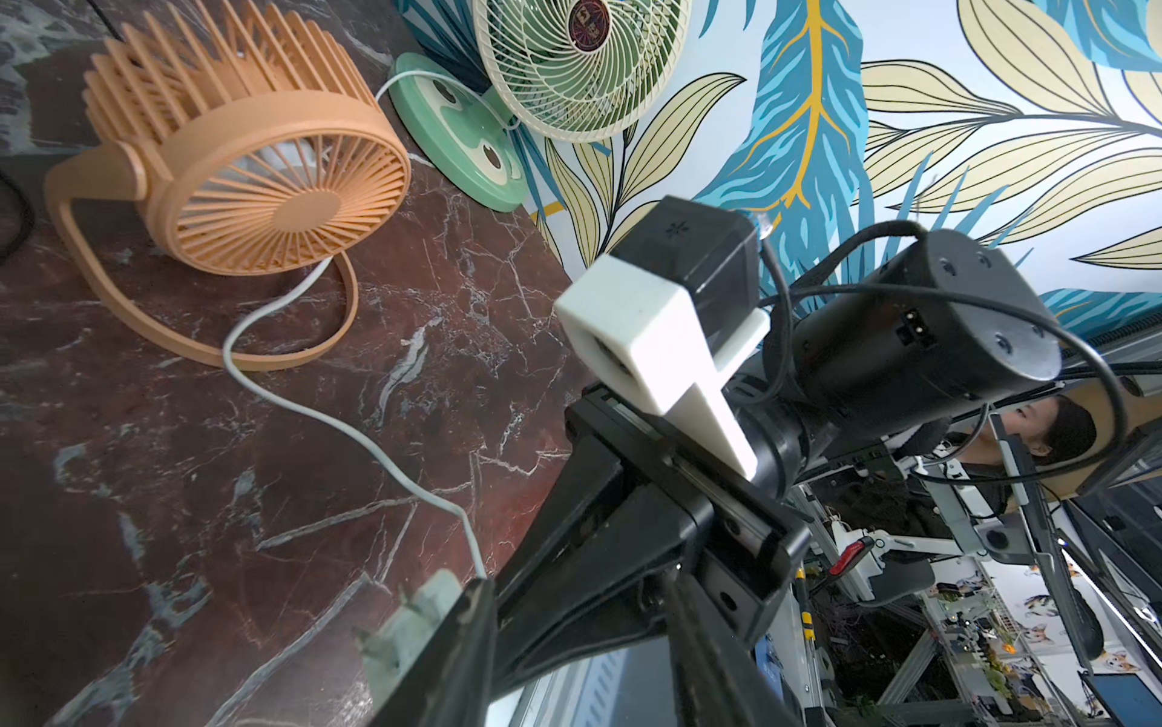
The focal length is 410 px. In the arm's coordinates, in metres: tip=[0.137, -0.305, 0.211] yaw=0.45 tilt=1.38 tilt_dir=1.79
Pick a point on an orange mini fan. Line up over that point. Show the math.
Orange mini fan: pixel (252, 149)
Spot straight below the gripper: (247, 698)
Gap right in the image: about -0.122 m
Gap up in the image: about 0.151 m
Image right, in the arm's axes = (cos(yaw), sin(yaw)) = (cos(0.45), sin(0.45)) = (0.900, 0.435)
Image up, in the arm's axes = (-sin(yaw), cos(yaw)) = (-0.435, 0.900)
Move = gap right * image right + gap up * image up = -0.122 * (0.900, 0.435) + 0.151 * (-0.435, 0.900) = (-0.175, 0.083) m
New position = tip + move = (0.137, -0.305) + (-0.175, 0.083) = (-0.038, -0.222) m
Distance to move = sqrt((-0.175)^2 + 0.083^2) = 0.194 m
Lined up before moving (within 0.02 m)? 0.194 >= 0.02, so no
